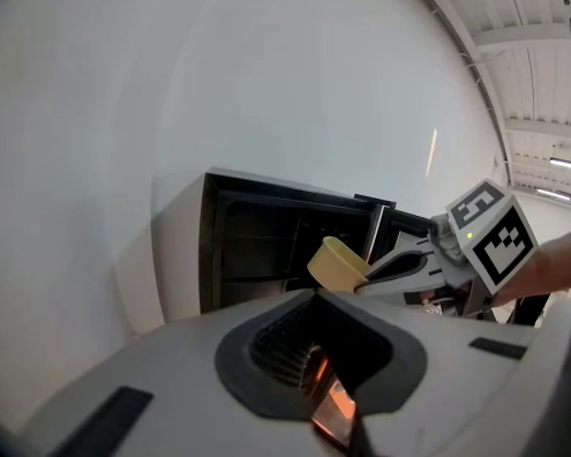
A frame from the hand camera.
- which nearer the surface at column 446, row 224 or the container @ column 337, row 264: surface at column 446, row 224
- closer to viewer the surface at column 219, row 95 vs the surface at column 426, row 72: surface at column 219, row 95
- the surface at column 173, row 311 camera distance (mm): 641
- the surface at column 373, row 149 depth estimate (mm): 713
